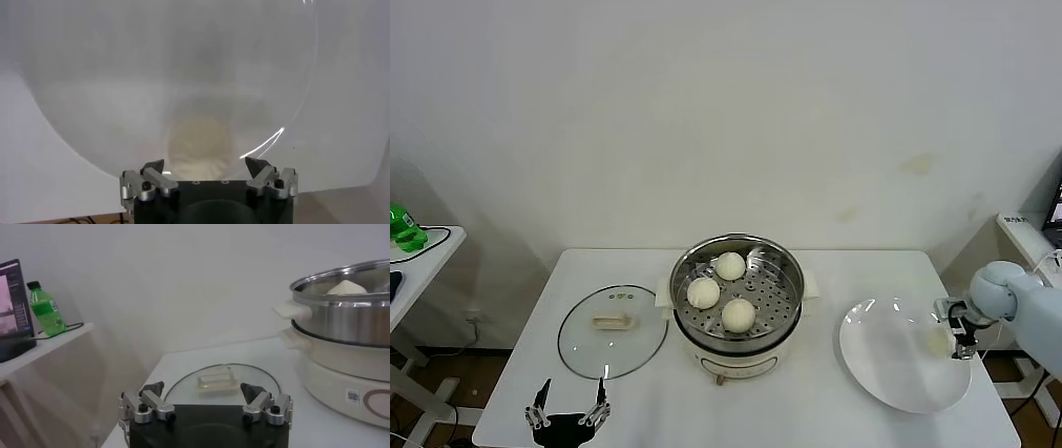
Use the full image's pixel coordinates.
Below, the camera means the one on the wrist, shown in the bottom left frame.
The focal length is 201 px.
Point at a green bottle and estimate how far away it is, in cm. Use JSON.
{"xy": [46, 309], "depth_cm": 59.4}
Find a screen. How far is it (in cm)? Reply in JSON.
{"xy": [12, 303], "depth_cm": 66.5}
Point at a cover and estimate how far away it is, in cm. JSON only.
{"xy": [256, 376], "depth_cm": 52.6}
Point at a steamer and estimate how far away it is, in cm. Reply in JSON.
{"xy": [341, 321], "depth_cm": 28.8}
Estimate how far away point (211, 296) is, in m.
0.700
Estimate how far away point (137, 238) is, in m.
0.672
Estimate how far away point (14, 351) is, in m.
0.481
